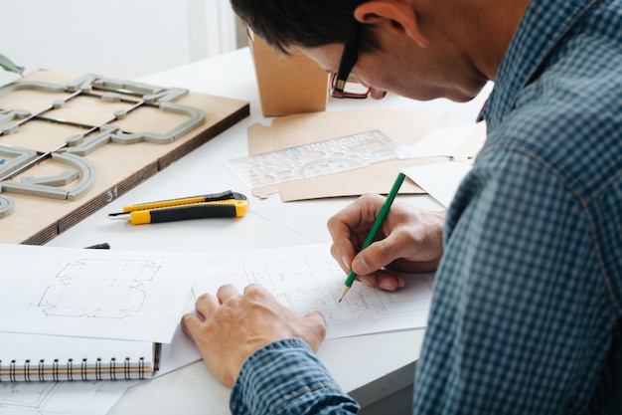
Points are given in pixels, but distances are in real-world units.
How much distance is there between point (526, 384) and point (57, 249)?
69 cm

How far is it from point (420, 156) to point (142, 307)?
658mm

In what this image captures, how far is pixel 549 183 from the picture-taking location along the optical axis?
505mm

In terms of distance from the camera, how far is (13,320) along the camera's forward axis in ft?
2.72

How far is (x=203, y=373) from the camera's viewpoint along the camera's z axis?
0.79m

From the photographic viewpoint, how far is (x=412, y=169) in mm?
1261

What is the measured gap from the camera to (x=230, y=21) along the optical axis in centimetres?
309

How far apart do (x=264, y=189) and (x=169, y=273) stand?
0.32 metres

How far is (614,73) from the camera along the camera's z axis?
0.56 m

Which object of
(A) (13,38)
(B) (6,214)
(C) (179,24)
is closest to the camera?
(B) (6,214)

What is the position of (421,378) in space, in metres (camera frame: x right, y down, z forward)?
(0.09, 0.14, 0.58)

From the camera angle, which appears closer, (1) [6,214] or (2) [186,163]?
(1) [6,214]

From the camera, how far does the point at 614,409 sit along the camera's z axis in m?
0.59

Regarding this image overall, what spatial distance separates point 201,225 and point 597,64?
68 centimetres

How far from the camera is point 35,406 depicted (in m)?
0.72

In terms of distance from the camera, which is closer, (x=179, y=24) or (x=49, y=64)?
(x=49, y=64)

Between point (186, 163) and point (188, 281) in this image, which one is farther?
point (186, 163)

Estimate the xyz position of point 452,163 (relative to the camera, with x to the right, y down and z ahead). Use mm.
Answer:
(266, -82, 1297)

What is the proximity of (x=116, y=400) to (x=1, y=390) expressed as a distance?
0.13m

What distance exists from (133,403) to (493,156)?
46 centimetres

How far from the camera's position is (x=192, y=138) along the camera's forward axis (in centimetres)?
134

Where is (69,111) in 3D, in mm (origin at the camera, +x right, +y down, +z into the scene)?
(-508, -200, 1447)

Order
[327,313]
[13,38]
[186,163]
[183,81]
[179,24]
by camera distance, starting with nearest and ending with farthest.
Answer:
[327,313], [186,163], [183,81], [13,38], [179,24]
